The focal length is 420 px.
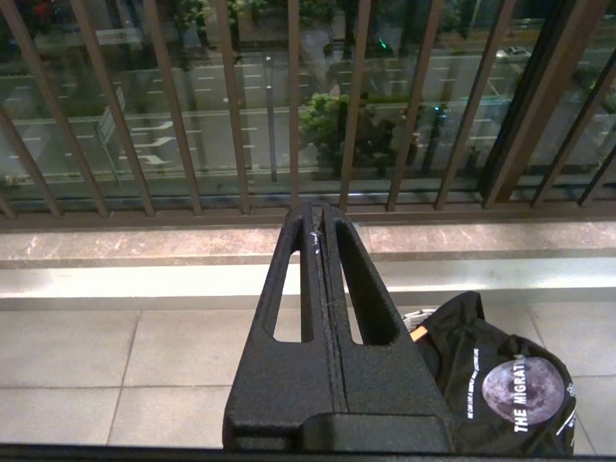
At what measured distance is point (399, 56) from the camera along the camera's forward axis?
84.2 cm

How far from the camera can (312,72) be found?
854mm

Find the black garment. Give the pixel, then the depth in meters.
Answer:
(504, 378), 0.807 meters

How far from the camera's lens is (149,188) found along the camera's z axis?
41.57 inches

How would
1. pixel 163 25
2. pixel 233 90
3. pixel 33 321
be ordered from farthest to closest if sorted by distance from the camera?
pixel 33 321
pixel 233 90
pixel 163 25

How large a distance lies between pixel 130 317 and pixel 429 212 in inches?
36.05

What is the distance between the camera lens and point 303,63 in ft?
2.746

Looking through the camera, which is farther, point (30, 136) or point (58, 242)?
point (58, 242)

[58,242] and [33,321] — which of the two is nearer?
[58,242]

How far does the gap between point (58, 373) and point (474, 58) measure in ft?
4.245

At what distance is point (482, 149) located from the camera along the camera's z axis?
1.051 metres

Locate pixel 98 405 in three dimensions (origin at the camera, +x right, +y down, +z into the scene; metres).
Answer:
(-0.556, 0.464, 1.074)

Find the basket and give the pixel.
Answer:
[414,316]

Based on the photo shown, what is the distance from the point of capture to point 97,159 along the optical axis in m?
0.986

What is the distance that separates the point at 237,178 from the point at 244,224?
136 mm

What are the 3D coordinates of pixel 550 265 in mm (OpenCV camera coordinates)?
(663, 96, 1201)

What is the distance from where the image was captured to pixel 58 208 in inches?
41.60

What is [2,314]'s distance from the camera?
1.238 meters

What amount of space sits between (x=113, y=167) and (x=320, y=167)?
50.9 centimetres
